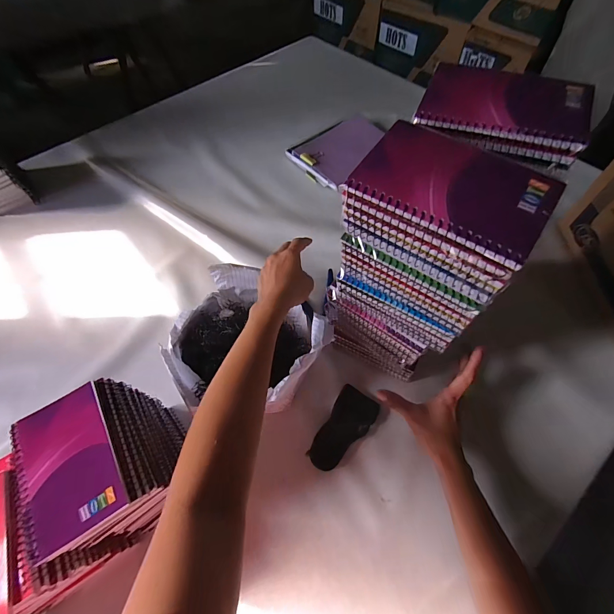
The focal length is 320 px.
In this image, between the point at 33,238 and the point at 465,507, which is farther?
the point at 33,238

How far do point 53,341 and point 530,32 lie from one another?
1551 mm

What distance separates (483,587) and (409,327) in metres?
0.268

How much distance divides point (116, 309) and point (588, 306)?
83.9 cm

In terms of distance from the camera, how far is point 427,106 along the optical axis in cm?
28.4

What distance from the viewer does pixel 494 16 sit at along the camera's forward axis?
107.4 centimetres

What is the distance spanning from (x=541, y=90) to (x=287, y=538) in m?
0.548

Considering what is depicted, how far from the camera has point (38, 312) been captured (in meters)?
0.592

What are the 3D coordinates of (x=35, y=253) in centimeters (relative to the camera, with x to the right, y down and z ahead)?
(-54.7, -10.8, 65.4)

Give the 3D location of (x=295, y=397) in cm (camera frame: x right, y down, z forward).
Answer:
(-1.8, 13.8, 49.6)

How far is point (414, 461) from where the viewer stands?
441 millimetres

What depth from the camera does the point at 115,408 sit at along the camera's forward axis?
33.4cm

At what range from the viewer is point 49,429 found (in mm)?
312

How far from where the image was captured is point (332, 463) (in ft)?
1.437

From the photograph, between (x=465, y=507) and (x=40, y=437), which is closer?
(x=40, y=437)

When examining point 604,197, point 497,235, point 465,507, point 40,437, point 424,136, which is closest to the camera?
point 497,235

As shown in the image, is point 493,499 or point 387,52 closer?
point 493,499

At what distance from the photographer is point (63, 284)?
617 millimetres

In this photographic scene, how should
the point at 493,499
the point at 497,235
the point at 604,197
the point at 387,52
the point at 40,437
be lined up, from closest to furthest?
the point at 497,235
the point at 40,437
the point at 493,499
the point at 604,197
the point at 387,52

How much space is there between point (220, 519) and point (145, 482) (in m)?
0.119

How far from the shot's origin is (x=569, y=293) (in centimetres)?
61.1

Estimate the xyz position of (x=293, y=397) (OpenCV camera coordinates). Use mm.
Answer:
(-21, 138, 495)

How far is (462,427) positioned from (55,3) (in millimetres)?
2677
